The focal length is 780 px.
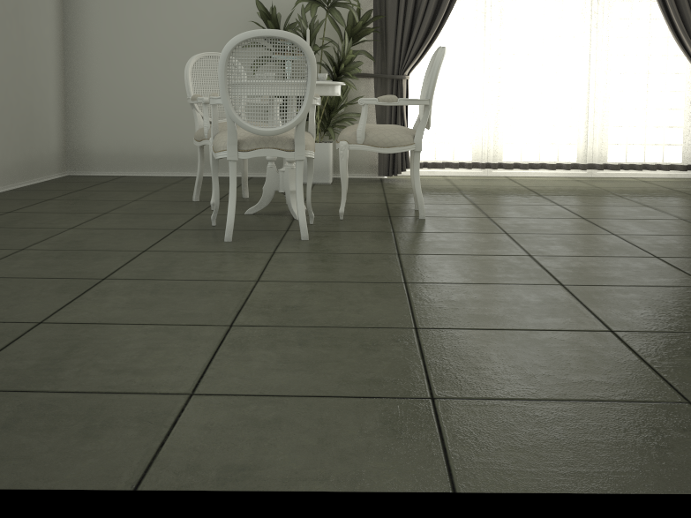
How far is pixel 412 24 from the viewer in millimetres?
6800

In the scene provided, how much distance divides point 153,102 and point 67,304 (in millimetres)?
4763

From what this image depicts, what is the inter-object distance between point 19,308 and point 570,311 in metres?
1.89

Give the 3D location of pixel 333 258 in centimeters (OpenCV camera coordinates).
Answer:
(-6, -1, 358)

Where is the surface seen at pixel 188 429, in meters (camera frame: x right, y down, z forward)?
(-0.34, 0.37, 1.75)

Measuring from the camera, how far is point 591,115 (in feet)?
23.2

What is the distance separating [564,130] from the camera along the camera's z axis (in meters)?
7.09

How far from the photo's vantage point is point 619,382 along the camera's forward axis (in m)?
2.05

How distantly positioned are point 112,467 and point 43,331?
3.30 ft

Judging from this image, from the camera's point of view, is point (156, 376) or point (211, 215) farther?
point (211, 215)

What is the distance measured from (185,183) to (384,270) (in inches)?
145

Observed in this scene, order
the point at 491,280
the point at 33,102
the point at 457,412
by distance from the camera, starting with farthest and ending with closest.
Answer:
the point at 33,102, the point at 491,280, the point at 457,412

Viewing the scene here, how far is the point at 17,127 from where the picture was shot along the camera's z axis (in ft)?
20.4

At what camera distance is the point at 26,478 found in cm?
153

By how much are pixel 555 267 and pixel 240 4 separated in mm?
4664

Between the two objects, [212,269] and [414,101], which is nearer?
[212,269]

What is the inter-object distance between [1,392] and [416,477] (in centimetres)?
106

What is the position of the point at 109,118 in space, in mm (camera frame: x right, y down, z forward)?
(-2212, -1311, 7199)

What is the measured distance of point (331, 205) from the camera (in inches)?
211

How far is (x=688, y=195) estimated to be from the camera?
607cm

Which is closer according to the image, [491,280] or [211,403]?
[211,403]

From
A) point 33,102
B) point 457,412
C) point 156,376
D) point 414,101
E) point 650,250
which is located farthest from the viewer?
point 33,102

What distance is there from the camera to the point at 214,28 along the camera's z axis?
7.01 m
